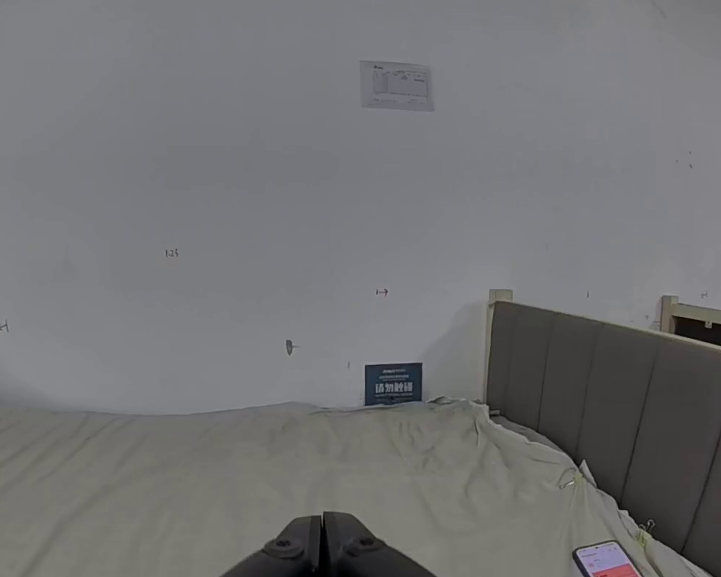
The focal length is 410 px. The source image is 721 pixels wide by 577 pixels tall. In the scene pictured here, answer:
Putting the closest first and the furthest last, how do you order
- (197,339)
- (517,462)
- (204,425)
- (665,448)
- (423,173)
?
(665,448), (517,462), (204,425), (197,339), (423,173)

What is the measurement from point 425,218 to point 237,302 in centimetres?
60.1

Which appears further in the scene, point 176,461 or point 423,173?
point 423,173

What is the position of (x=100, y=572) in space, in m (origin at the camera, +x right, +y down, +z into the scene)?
(-0.349, 0.376, 0.392)

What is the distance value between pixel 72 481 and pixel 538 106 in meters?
1.66

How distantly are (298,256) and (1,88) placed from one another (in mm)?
1255

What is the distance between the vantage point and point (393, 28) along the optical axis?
3.853ft

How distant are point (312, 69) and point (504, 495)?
1.20 meters

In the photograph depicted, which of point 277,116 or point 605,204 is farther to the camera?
point 605,204

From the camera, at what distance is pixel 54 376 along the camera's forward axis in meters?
1.06

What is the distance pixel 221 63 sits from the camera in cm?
110.4

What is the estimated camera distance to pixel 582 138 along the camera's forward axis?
1.28m

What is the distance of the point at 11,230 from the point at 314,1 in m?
1.22

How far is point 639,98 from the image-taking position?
4.327 ft

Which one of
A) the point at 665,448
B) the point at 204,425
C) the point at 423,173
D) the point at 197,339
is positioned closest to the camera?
the point at 665,448

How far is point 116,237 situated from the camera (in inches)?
42.63

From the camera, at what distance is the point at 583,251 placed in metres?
1.30

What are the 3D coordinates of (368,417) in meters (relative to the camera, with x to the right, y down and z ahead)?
(0.024, 0.335, 1.049)

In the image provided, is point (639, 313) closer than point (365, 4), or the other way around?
point (365, 4)

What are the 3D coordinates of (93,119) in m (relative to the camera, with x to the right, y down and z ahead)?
(-0.810, -0.554, 1.051)

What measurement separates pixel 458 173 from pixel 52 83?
135.7 cm

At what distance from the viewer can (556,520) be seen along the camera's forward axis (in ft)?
1.75

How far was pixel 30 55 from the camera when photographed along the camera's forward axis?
0.99 meters
